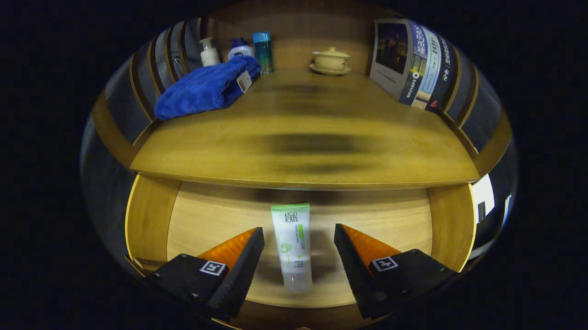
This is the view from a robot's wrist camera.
Q1. The wooden countertop at 302,137 is how far from the camera?
1. 0.137 m
2. 0.242 m
3. 0.077 m
A1. 1

Q2. The surface at 227,108 is how far from the camera?
1. 0.182 m
2. 0.273 m
A2. 1

Q3. The lidded ceramic cup at 330,60 is how far from the camera?
1. 0.413 m
2. 0.203 m
A3. 2

Q4. The folded blue towel at 207,87 is how far from the camera?
1. 0.068 m
2. 0.298 m
3. 0.143 m
4. 0.623 m
A4. 3

Q5. The surface at 398,96 is how far from the camera?
1. 0.315 m
2. 0.550 m
3. 0.961 m
4. 0.180 m
A5. 4

